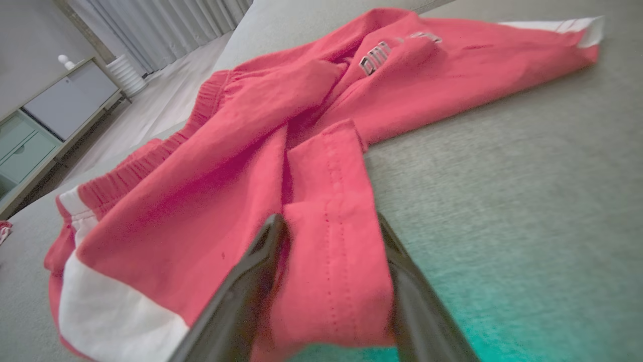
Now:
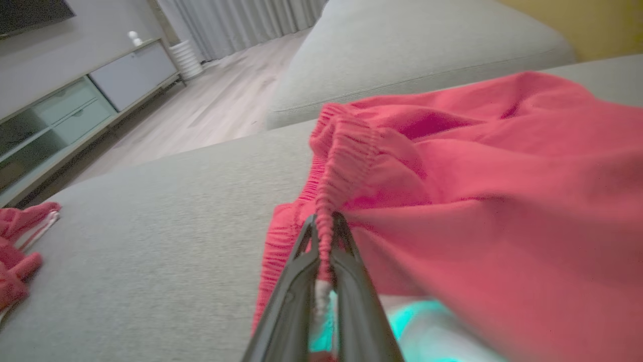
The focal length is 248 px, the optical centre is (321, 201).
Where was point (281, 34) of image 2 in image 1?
[221, 33]
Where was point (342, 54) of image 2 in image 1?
[263, 34]
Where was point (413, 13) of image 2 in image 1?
out of view
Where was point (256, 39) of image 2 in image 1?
[196, 43]
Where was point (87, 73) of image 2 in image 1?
[21, 106]
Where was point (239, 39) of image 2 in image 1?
[178, 45]
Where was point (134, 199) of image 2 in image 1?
hidden
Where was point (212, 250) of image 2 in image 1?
hidden
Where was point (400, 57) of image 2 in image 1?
[313, 27]
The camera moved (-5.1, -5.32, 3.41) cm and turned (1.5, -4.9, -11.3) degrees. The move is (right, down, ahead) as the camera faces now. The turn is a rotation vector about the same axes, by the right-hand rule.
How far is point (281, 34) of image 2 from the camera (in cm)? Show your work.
Same point in image 1: (221, 33)
Lens distortion: small
Without the rotation = (221, 33) rotated by (-1.5, 4.9, 11.3) degrees = (279, 33)
Shift in x = 279 - 281 = -2 px, too small to triangulate
Depth by eye: about 307.1 cm
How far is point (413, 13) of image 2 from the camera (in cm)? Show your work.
Same point in image 1: out of view, so can't triangulate
Depth by eye: about 55.7 cm
